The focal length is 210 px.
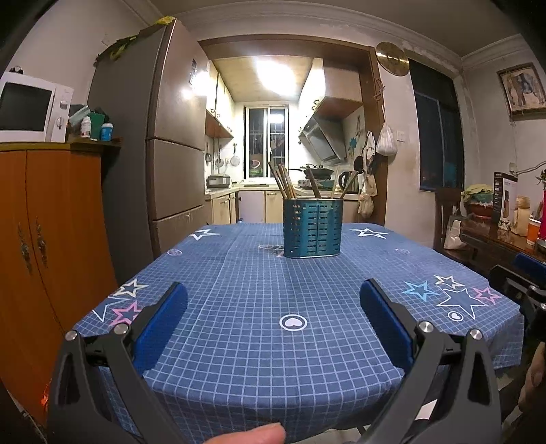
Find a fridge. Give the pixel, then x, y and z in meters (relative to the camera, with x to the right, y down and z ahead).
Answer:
(164, 143), at (-0.486, -0.362, 0.786)

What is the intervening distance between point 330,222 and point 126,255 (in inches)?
36.73

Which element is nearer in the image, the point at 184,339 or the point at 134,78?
the point at 184,339

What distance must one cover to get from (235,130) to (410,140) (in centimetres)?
282.0

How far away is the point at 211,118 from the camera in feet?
7.117

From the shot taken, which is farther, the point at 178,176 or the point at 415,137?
the point at 415,137

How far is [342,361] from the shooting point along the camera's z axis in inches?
7.16

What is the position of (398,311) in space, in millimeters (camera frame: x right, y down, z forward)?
(57, 39, 78)

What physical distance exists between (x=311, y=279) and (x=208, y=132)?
300.8 cm

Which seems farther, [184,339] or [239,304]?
[239,304]

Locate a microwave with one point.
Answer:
(29, 108)

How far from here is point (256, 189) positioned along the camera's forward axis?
3.126 meters

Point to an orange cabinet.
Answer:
[44,239]

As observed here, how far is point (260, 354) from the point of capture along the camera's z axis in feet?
0.663

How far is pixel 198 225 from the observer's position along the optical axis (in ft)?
3.895

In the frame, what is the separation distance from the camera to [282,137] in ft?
11.565

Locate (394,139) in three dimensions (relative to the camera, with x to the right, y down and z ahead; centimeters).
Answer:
(92.5, -66.4, 132.3)

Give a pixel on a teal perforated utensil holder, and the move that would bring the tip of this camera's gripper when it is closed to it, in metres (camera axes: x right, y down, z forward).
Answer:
[312, 228], offset (0.090, -0.029, 0.354)

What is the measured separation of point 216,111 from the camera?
2.150 m

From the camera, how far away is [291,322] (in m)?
0.261

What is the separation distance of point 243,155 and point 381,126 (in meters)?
2.614
